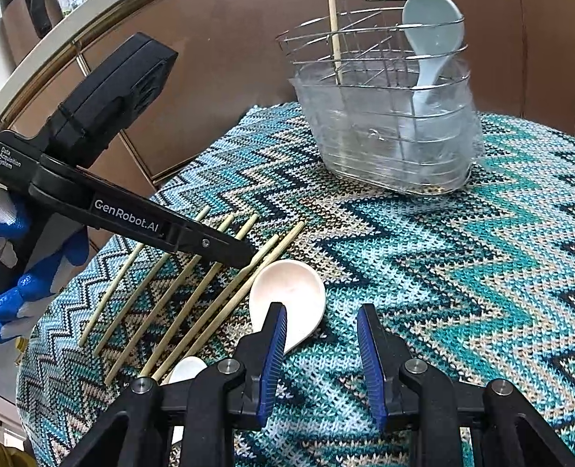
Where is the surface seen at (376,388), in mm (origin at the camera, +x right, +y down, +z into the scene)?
(24, 44, 71)

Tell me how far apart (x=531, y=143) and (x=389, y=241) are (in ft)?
0.621

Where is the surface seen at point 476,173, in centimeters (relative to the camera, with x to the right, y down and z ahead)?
(15.5, -5.1, 20.0)

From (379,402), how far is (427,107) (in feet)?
0.519

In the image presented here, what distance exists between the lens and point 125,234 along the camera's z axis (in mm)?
118

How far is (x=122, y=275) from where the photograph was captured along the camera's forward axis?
0.277 metres

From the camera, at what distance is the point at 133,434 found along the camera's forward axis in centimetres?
4.6

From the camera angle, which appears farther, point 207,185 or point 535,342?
point 207,185

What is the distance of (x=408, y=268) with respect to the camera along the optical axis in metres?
0.169

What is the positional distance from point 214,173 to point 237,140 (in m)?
0.075

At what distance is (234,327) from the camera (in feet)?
0.612

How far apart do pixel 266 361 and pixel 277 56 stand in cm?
46.2

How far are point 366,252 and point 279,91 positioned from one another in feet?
1.219

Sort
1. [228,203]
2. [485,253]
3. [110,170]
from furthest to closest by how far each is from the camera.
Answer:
[110,170] > [228,203] > [485,253]

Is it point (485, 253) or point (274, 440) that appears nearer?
point (274, 440)

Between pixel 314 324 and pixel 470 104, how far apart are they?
170 millimetres

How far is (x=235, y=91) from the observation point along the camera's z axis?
0.442 meters

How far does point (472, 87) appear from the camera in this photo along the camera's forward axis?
0.459m

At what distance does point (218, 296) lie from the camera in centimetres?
20.5

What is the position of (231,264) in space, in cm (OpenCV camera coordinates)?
(-3.8, 2.0, 19.1)

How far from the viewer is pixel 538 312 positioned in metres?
0.113

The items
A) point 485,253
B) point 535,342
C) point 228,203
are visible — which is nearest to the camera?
point 535,342

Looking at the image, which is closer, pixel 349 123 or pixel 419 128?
pixel 419 128
